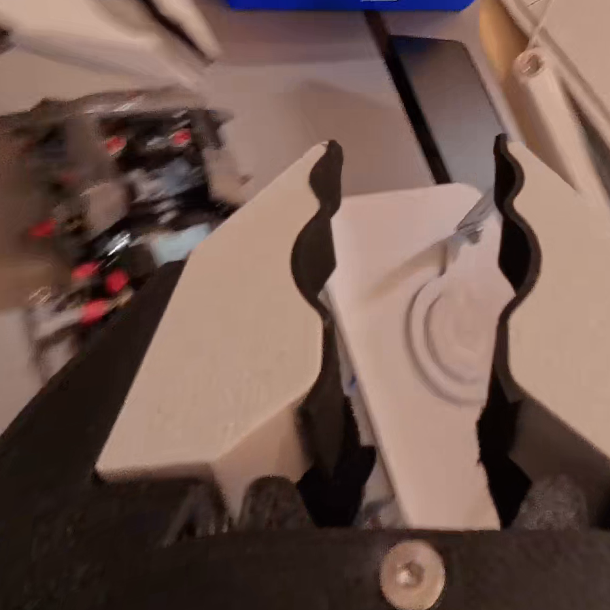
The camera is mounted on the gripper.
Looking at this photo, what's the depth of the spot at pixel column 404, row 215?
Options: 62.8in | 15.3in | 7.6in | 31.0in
15.3in

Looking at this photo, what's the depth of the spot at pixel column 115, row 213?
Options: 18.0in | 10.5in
10.5in

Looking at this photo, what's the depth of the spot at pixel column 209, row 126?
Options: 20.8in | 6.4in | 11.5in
11.5in

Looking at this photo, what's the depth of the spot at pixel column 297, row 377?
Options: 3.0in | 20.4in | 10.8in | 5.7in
3.0in

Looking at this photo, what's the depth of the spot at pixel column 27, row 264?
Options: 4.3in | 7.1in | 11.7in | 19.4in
11.7in

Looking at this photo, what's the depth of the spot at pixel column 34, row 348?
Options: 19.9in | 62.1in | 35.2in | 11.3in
11.3in

